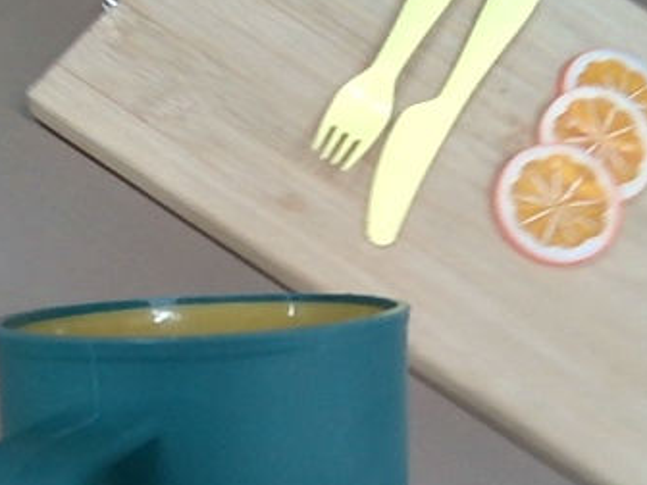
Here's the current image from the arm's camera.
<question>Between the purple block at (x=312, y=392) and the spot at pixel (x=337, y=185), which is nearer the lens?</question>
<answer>Not in view.</answer>
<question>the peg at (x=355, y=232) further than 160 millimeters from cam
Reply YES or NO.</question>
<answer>Not visible.</answer>
<question>The spot at pixel (x=619, y=389) and the cup at (x=216, y=466): distance in mm? A rough figure will do.</question>
<answer>272</answer>
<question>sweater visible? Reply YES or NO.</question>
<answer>NO.</answer>
<question>Could you tell me how far apart the spot at pixel (x=624, y=343) and the spot at pixel (x=183, y=308) really are in mm? A rough figure will do.</question>
<answer>237</answer>
